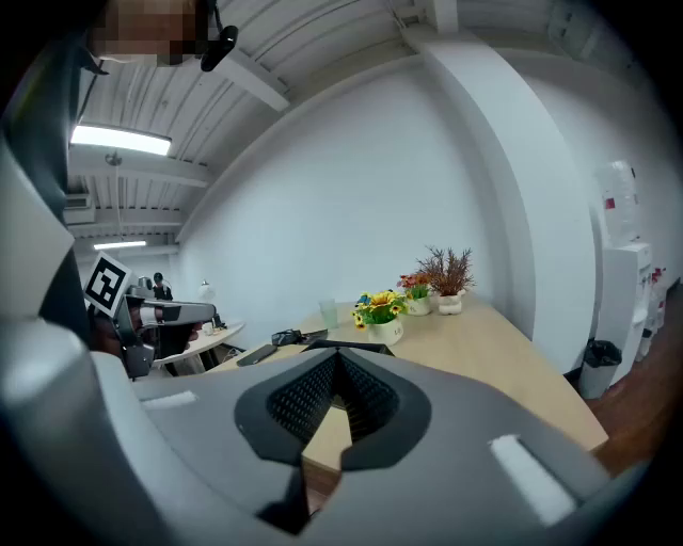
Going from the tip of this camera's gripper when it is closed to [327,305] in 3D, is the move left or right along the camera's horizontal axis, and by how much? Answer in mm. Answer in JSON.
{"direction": "left", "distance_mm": 68}

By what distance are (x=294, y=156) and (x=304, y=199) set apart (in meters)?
0.459

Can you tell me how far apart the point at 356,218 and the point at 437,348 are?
96.8 cm

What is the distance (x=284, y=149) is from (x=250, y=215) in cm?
76.9

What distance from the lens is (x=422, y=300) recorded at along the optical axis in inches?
26.49

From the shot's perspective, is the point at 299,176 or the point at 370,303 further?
the point at 299,176

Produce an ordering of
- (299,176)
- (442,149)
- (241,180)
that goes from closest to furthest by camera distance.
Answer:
(442,149)
(299,176)
(241,180)

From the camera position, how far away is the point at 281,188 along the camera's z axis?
135.1cm

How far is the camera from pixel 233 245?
5.748 ft

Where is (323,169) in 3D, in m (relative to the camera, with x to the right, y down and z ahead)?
(-0.152, -0.817, 1.174)

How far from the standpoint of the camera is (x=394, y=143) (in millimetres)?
955

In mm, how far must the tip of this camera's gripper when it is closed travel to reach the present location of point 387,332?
455

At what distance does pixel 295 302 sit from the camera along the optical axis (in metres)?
1.476

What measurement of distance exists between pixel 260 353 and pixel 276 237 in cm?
114.8

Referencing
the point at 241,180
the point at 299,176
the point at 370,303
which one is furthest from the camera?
the point at 241,180

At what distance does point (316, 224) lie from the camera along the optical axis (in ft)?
4.165

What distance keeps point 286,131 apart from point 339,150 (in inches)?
27.00

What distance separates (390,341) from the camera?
50.0cm

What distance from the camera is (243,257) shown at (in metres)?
1.691

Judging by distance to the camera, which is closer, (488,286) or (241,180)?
(488,286)

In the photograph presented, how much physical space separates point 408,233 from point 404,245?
3.50 inches

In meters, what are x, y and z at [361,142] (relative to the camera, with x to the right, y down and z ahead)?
(0.141, -0.973, 1.035)

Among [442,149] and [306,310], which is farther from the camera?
[306,310]

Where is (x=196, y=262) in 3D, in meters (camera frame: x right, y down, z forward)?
(-2.609, -0.126, 2.301)

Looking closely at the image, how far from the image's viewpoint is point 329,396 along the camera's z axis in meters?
0.093

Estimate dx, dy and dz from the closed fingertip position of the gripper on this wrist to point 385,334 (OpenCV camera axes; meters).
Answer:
(0.150, 0.161, 0.397)

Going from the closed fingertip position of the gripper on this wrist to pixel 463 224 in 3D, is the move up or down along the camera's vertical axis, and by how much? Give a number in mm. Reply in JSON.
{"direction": "up", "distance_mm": 346}
